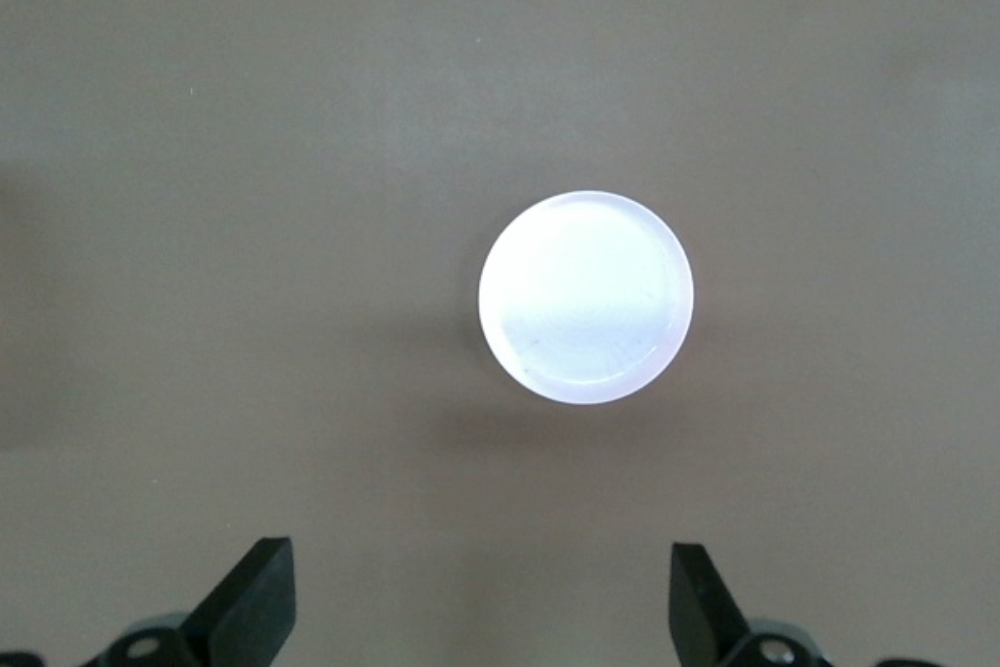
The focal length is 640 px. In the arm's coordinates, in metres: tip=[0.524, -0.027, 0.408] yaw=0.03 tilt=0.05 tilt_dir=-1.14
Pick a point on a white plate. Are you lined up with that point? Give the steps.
White plate: at (586, 296)
Going straight down, the gripper lands at: (503, 318)
Error right in the image ≈ 0.073 m
Error up in the image ≈ 0.018 m
Image right, in the arm's axes = (cos(yaw), sin(yaw)) = (cos(0.03), sin(0.03)) = (1.000, 0.030)
Image up, in the arm's axes = (-sin(yaw), cos(yaw)) = (-0.030, 1.000)
Move = error right · image right + error up · image up = 0.073 · (1.000, 0.030) + 0.018 · (-0.030, 1.000) = (0.072, 0.020) m
Goal = tip + move = (0.524, -0.027) + (0.072, 0.020) = (0.596, -0.007) m
Length of the move = √(0.072² + 0.020²) = 0.075 m
Lined up (within 0.02 m)? 0.075 ≥ 0.02, so no
